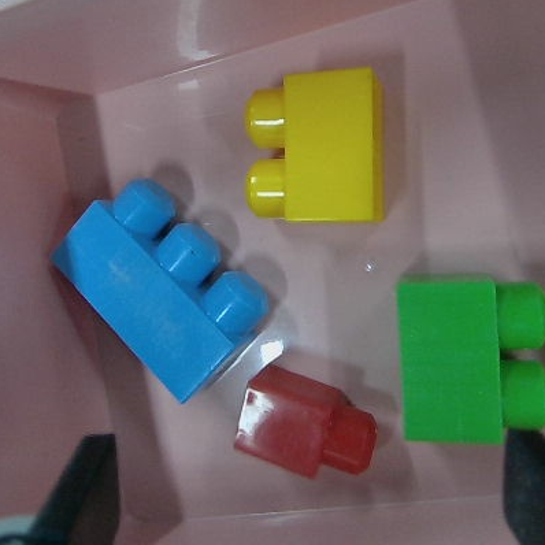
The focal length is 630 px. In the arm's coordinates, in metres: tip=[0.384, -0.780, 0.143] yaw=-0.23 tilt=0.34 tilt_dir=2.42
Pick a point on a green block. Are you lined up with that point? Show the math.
Green block: pixel (466, 393)
Spot straight below the gripper: (378, 362)
Offset right in the picture: about 0.038 m
Offset up in the picture: about -0.005 m
Picture right, in the arm's axes = (cos(yaw), sin(yaw)) = (cos(-0.23), sin(-0.23)) = (0.974, -0.228)
Picture up, in the arm's axes = (-sin(yaw), cos(yaw)) = (0.228, 0.974)
Move = offset right * picture right + offset up * picture up = 0.038 * (0.974, -0.228) + (-0.005) * (0.228, 0.974) = (0.036, -0.014) m
Target = tip + move = (0.384, -0.780) + (0.036, -0.014) = (0.420, -0.794) m
Distance to move = sqrt(0.036^2 + (-0.014)^2) = 0.039 m
Lined up (within 0.02 m)? 0.039 >= 0.02, so no
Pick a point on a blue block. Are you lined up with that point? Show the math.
Blue block: pixel (140, 278)
Spot straight below the gripper: (378, 362)
Offset right in the picture: about -0.100 m
Offset up in the picture: about 0.040 m
Picture right, in the arm's axes = (cos(yaw), sin(yaw)) = (cos(-0.23), sin(-0.23)) = (0.974, -0.228)
Picture up, in the arm's axes = (-sin(yaw), cos(yaw)) = (0.228, 0.974)
Move = offset right * picture right + offset up * picture up = -0.100 * (0.974, -0.228) + 0.040 * (0.228, 0.974) = (-0.088, 0.062) m
Target = tip + move = (0.384, -0.780) + (-0.088, 0.062) = (0.296, -0.718) m
Distance to move = sqrt((-0.088)^2 + 0.062^2) = 0.108 m
Lined up (within 0.02 m)? 0.108 >= 0.02, so no
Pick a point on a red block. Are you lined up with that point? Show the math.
Red block: pixel (301, 425)
Spot straight below the gripper: (378, 362)
Offset right in the picture: about -0.030 m
Offset up in the picture: about -0.022 m
Picture right, in the arm's axes = (cos(yaw), sin(yaw)) = (cos(-0.23), sin(-0.23)) = (0.974, -0.228)
Picture up, in the arm's axes = (-sin(yaw), cos(yaw)) = (0.228, 0.974)
Move = offset right * picture right + offset up * picture up = -0.030 * (0.974, -0.228) + (-0.022) * (0.228, 0.974) = (-0.034, -0.015) m
Target = tip + move = (0.384, -0.780) + (-0.034, -0.015) = (0.350, -0.795) m
Distance to move = sqrt((-0.034)^2 + (-0.015)^2) = 0.037 m
Lined up (within 0.02 m)? 0.037 >= 0.02, so no
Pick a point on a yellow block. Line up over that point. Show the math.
Yellow block: pixel (322, 117)
Spot straight below the gripper: (378, 362)
Offset right in the picture: about -0.015 m
Offset up in the picture: about 0.107 m
Picture right, in the arm's axes = (cos(yaw), sin(yaw)) = (cos(-0.23), sin(-0.23)) = (0.974, -0.228)
Picture up, in the arm's axes = (-sin(yaw), cos(yaw)) = (0.228, 0.974)
Move = offset right * picture right + offset up * picture up = -0.015 * (0.974, -0.228) + 0.107 * (0.228, 0.974) = (0.010, 0.108) m
Target = tip + move = (0.384, -0.780) + (0.010, 0.108) = (0.394, -0.672) m
Distance to move = sqrt(0.010^2 + 0.108^2) = 0.108 m
Lined up already (within 0.02 m)? 0.108 >= 0.02, so no
